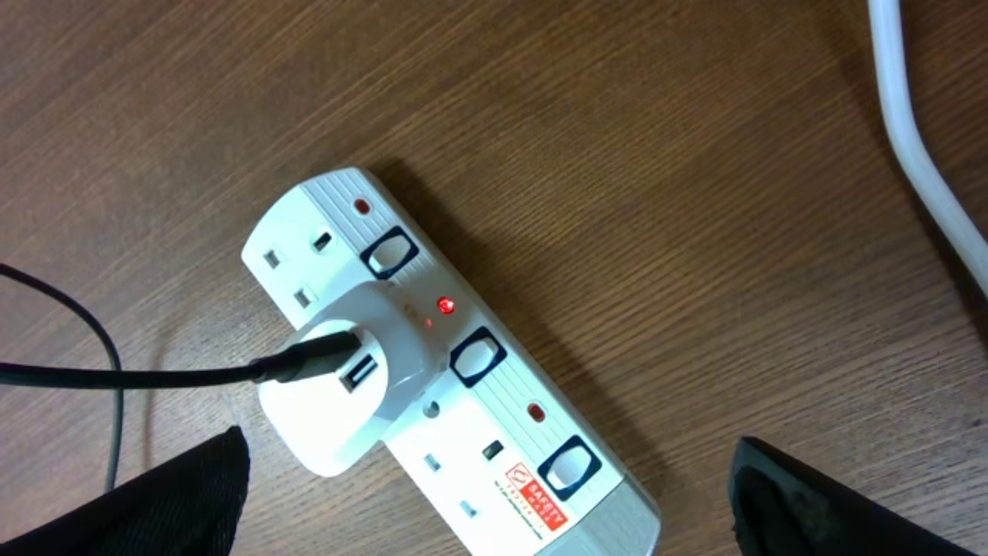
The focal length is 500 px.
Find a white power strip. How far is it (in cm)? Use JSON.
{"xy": [527, 484], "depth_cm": 18.8}
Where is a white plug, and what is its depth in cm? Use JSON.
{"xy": [337, 408], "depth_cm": 16.9}
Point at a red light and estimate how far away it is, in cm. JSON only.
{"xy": [448, 306], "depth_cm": 19.9}
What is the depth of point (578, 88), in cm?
20.4
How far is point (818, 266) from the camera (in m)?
0.184
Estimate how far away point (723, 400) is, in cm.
19.3
